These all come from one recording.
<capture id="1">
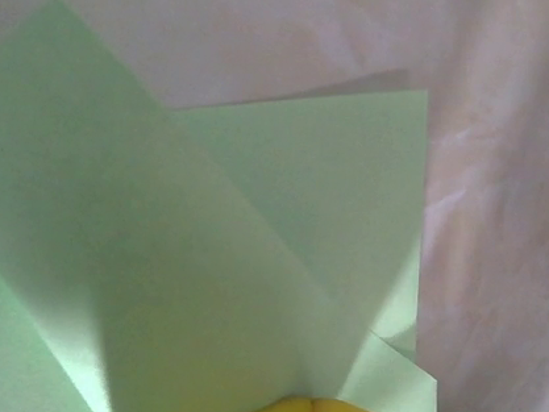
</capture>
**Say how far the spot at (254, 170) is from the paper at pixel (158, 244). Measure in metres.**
The Euclidean distance from the spot at (254, 170) to the paper at pixel (158, 244) measures 0.018 metres.

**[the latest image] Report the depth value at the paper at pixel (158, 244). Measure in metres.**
The estimated depth of the paper at pixel (158, 244) from the camera is 0.069 metres.

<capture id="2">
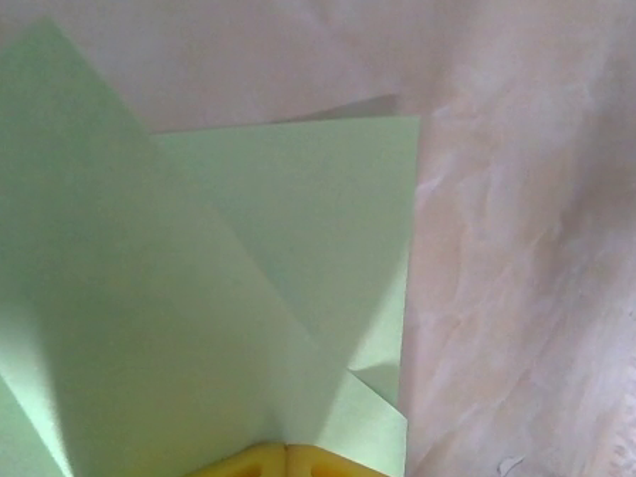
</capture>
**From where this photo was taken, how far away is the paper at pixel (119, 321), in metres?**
By my estimate, the paper at pixel (119, 321) is 0.068 metres from the camera.

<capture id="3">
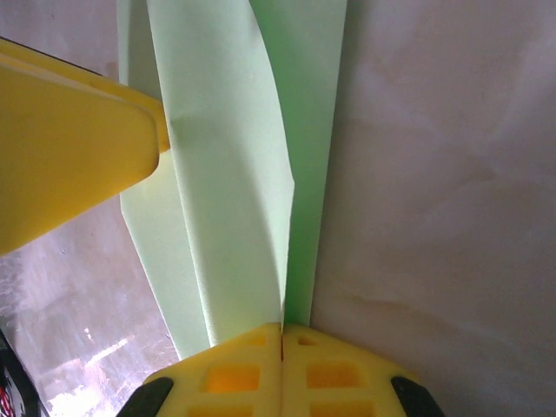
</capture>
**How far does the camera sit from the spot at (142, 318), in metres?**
From where the picture was taken, the spot at (142, 318) is about 0.149 metres away.

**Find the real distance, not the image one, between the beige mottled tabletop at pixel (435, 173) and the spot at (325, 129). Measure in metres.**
The estimated distance from the spot at (325, 129) to the beige mottled tabletop at pixel (435, 173) is 0.025 metres.

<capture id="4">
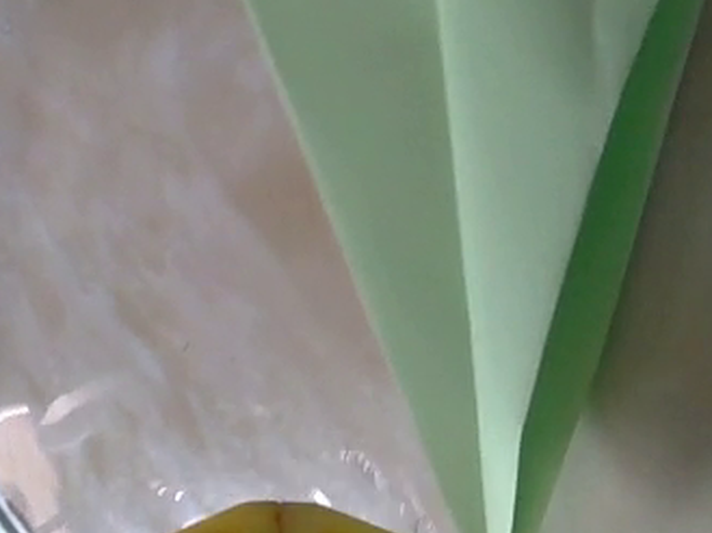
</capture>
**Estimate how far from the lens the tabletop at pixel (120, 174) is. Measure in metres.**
Measured from the camera, the tabletop at pixel (120, 174) is 0.179 metres away.

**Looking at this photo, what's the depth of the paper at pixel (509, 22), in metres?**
The z-distance from the camera to the paper at pixel (509, 22) is 0.098 metres.

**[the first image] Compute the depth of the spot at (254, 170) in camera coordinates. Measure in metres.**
The spot at (254, 170) lies at roughly 0.076 metres from the camera.

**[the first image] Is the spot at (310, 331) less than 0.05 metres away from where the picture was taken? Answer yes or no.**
No.

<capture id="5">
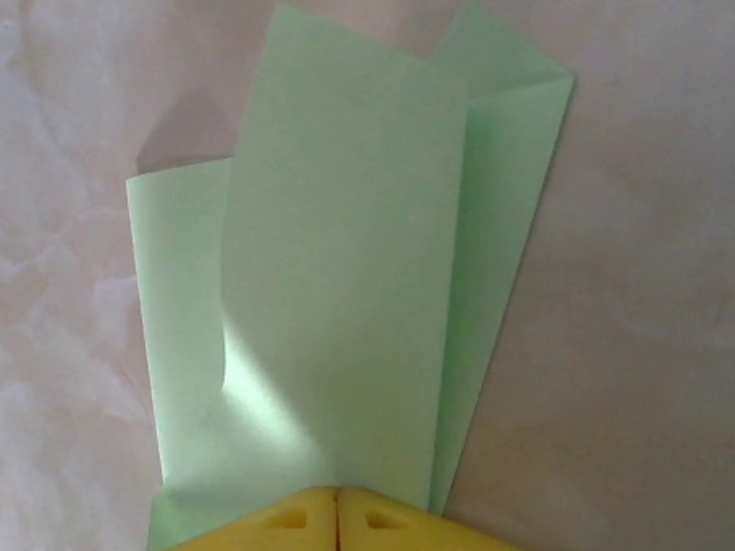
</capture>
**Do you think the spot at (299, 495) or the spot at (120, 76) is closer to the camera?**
The spot at (299, 495) and the spot at (120, 76) differ in depth, and the closer of them is the spot at (299, 495).

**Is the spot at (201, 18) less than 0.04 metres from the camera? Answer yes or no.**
No.

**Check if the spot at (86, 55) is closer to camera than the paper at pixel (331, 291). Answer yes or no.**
No.

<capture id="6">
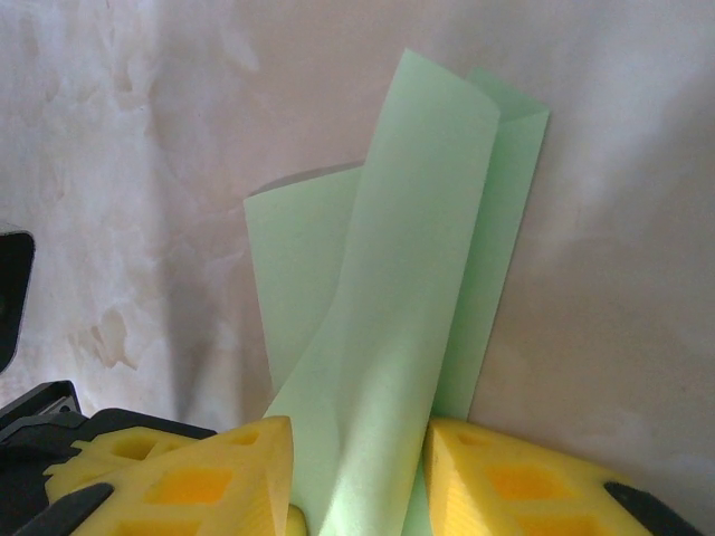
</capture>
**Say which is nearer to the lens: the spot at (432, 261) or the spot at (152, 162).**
Comparing how far the spot at (432, 261) and the spot at (152, 162) are from the camera, the nearer is the spot at (432, 261).

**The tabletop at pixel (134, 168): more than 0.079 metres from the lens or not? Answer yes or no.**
Yes.

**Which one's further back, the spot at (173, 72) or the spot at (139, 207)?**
Of the spot at (173, 72) and the spot at (139, 207), the one with the larger depth is the spot at (139, 207).

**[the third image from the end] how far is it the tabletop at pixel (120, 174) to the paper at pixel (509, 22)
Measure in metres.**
The distance from the tabletop at pixel (120, 174) to the paper at pixel (509, 22) is 0.106 metres.

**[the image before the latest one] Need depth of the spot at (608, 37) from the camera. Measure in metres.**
By my estimate, the spot at (608, 37) is 0.066 metres from the camera.

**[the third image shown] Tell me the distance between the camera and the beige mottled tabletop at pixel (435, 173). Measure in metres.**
The camera is separated from the beige mottled tabletop at pixel (435, 173) by 0.063 metres.

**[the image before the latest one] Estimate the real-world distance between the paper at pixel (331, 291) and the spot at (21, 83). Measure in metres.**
Going straight from the paper at pixel (331, 291) to the spot at (21, 83) covers 0.096 metres.

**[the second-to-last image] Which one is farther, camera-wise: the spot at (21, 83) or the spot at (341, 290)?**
Looking at the spot at (21, 83) and the spot at (341, 290), the one further back is the spot at (21, 83).

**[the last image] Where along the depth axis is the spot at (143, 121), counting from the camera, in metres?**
From where the picture was taken, the spot at (143, 121) is about 0.152 metres away.

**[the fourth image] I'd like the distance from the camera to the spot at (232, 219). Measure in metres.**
The spot at (232, 219) is at a depth of 0.153 metres.

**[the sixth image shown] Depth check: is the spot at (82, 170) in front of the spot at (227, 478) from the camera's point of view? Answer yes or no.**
No.

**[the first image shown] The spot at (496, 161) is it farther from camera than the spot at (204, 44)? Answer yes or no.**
Yes.

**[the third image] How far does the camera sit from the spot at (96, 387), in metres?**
Relative to the camera, the spot at (96, 387) sits at a depth of 0.203 metres.

